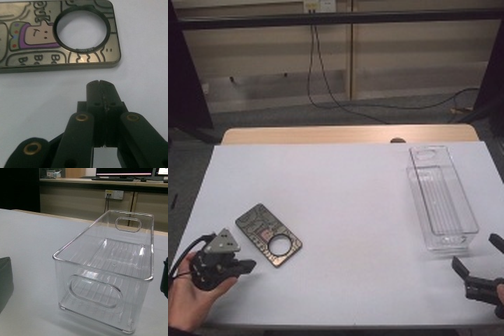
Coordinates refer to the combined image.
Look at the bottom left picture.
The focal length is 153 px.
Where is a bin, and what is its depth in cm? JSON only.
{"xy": [113, 255], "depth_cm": 31.3}
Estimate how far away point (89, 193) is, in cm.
154.6
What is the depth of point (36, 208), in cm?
146.4
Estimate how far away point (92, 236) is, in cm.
27.2
